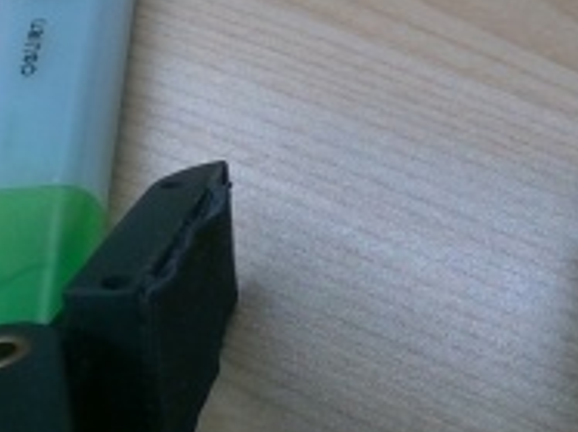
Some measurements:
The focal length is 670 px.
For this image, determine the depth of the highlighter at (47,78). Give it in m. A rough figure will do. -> 0.12
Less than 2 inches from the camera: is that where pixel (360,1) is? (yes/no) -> no
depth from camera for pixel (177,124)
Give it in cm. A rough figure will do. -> 13
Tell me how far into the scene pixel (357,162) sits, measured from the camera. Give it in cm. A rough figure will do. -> 12
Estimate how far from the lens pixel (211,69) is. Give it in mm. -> 132
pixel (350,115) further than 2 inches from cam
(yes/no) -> yes
